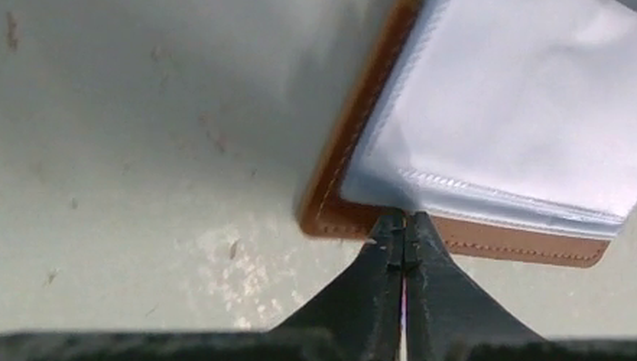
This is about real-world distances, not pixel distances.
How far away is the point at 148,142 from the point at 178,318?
0.047m

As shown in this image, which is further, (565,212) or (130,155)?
(565,212)

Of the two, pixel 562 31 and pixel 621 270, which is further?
pixel 621 270

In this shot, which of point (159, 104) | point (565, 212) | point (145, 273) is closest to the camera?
point (159, 104)

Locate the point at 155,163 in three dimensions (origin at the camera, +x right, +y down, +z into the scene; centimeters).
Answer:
(-3.1, -0.3, 12.5)

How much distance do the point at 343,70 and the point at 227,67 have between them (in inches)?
0.92

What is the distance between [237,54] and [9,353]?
3.43 inches

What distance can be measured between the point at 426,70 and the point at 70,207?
0.074 m

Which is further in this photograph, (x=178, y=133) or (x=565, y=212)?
(x=565, y=212)

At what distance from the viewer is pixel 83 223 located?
5.02 inches

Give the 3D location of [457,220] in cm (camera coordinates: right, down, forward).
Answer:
(3.6, 1.0, 15.6)

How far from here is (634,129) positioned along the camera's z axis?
0.157 metres

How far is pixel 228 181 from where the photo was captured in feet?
0.436

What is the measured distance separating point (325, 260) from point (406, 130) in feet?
0.130

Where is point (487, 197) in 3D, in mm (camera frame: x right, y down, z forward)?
(43, 4, 154)

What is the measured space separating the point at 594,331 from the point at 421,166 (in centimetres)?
12.5

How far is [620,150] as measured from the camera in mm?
160

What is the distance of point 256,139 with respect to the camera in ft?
0.424

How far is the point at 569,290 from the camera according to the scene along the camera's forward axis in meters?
0.200

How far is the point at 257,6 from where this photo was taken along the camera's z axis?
0.114m

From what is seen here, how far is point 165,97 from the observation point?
11.8 centimetres

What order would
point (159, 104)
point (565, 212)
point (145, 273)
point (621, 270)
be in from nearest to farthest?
point (159, 104)
point (145, 273)
point (565, 212)
point (621, 270)

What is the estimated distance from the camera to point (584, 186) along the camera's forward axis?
16.4 cm
